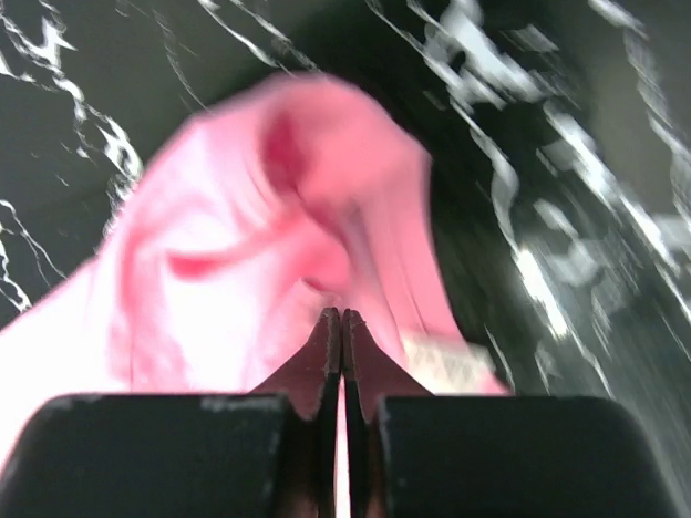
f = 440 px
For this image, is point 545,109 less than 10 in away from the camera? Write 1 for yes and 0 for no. 1
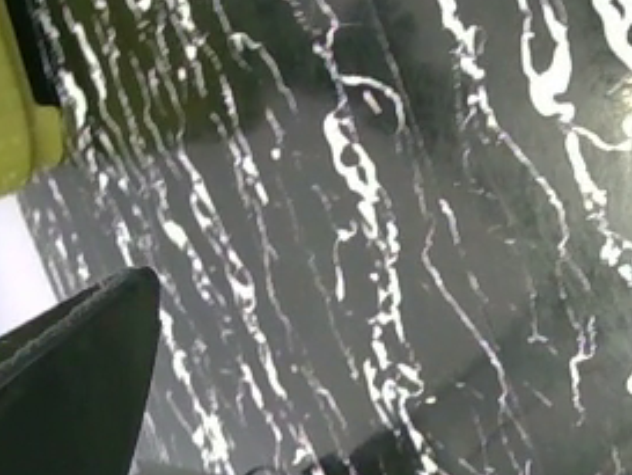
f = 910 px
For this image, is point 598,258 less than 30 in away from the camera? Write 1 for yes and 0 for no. 1
